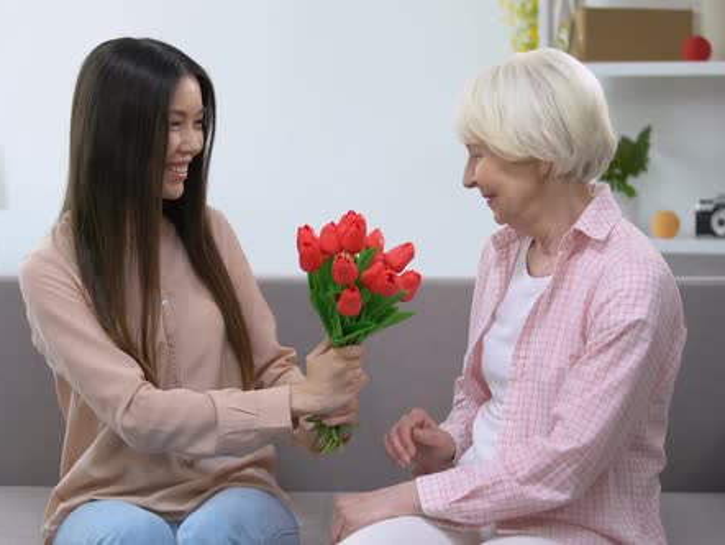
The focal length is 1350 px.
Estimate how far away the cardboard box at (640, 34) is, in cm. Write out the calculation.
Edge pixels: (573, 31), (693, 33)
Real size ≈ 37.1 cm
Apparent size = √((693 − 573)² + (33 − 31)²) = 120 px
Distance from the camera = focal length × real size / apparent size = 1350 × 37.1 / 120 = 417.4 cm
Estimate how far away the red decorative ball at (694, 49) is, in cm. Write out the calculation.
Edge pixels: (681, 48), (711, 48)
Real size ≈ 9.3 cm
Apparent size = 711 − 681 = 30 px
Distance from the camera = focal length × real size / apparent size = 1350 × 9.3 / 30 = 418.5 cm
